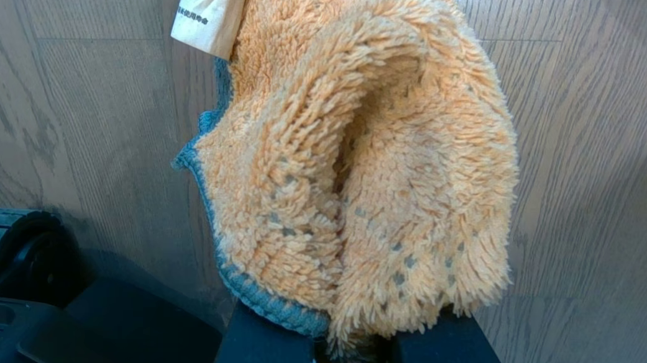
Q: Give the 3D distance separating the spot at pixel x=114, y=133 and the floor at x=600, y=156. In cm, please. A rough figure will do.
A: 53
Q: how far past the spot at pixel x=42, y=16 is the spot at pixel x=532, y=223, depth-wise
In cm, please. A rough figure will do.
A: 11
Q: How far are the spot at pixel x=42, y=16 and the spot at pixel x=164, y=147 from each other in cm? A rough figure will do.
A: 16
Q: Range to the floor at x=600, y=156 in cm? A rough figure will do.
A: 44
